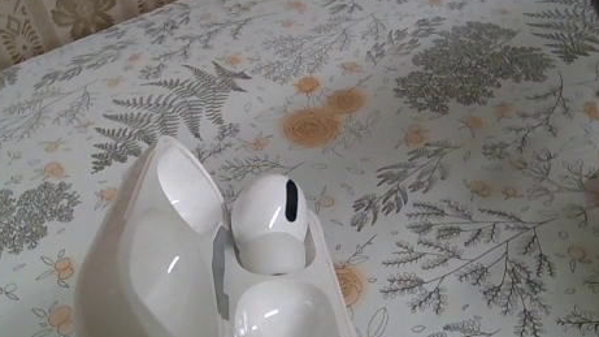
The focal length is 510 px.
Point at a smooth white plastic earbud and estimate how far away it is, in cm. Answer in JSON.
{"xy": [270, 208], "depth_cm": 9.3}
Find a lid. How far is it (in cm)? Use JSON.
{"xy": [150, 286], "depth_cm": 6.3}
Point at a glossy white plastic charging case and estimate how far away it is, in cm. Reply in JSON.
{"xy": [173, 316], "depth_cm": 6.4}
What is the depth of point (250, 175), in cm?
35.5
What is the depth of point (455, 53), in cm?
44.3
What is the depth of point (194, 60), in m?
0.468
